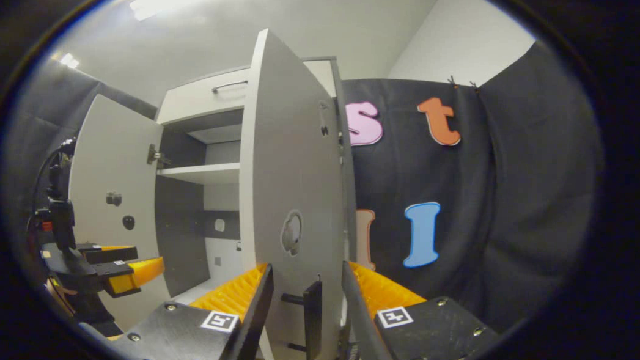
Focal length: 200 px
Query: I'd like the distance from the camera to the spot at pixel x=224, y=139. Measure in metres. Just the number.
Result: 0.662
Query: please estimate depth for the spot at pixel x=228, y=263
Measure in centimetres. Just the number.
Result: 63.1
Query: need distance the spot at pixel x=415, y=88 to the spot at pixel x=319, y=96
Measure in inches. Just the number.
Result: 31.3
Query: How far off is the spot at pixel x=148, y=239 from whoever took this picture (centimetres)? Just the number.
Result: 34.4
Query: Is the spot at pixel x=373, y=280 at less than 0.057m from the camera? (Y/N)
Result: N
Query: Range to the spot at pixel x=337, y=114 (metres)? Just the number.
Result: 0.405
